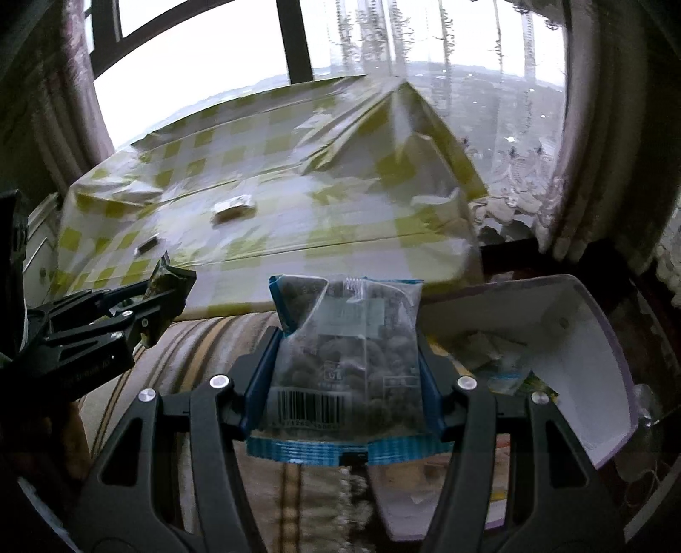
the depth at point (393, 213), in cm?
around 33.9 centimetres
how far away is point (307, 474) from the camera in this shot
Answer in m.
around 0.121 metres
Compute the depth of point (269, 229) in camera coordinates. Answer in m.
around 0.359 metres
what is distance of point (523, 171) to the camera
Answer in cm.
around 84.9 centimetres
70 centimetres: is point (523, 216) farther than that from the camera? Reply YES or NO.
YES
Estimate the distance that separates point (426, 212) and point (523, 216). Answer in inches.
around 40.6 inches
